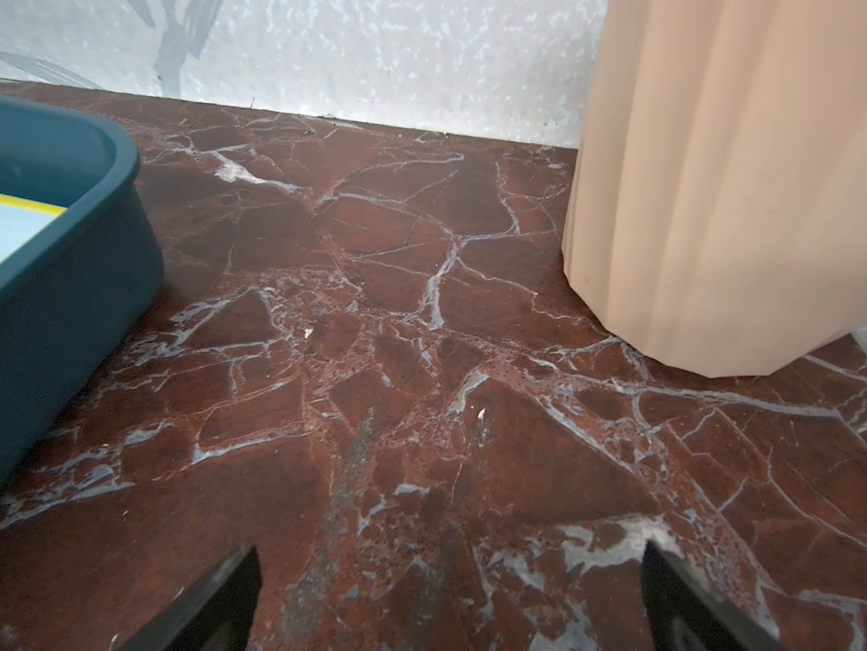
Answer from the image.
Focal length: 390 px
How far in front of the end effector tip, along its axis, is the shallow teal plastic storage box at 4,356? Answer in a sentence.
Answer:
Along where the gripper points, the separation between its tips and the shallow teal plastic storage box is 54 mm.
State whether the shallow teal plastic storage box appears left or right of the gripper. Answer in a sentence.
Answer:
To center on the shallow teal plastic storage box, the arm must translate left.
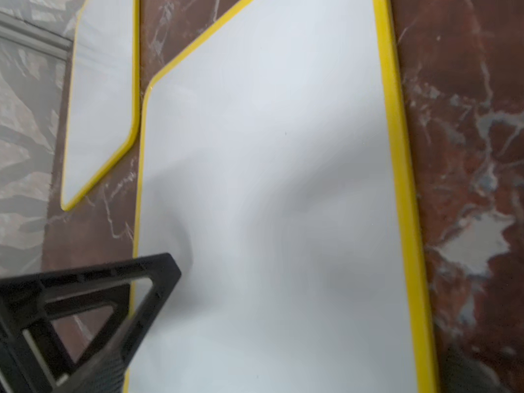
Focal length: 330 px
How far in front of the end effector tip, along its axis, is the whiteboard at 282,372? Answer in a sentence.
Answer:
Along where the gripper points, the separation between its tips and the whiteboard at 282,372 is 27 mm.
